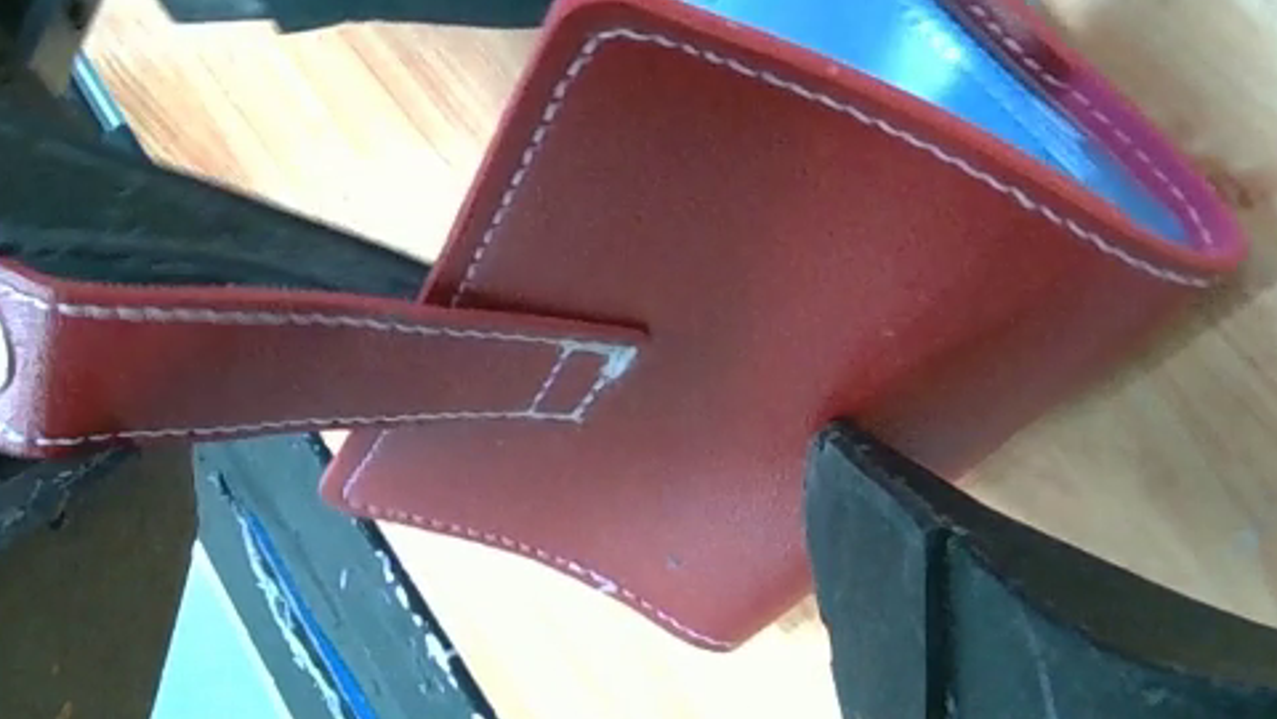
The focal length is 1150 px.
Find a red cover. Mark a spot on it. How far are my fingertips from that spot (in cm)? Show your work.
Where the fingertips would meet: pixel (498, 435), depth ≈ 14.9 cm
Red cover: pixel (732, 203), depth ≈ 12.0 cm
Forward = object depth − fingertip depth = 12.0 − 14.9 = -2.9 cm
Right of the fingertips ≈ 2.6 cm
Down from the fingertips ≈ -2.8 cm
Straight-line distance = √(forward² + right² + down²) = √((-2.9)² + 2.6² + (-2.8)²) = 4.8 cm
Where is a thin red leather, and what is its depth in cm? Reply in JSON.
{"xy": [152, 363], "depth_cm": 11.8}
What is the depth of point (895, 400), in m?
0.135
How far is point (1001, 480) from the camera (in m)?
0.148
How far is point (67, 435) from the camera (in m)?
0.119
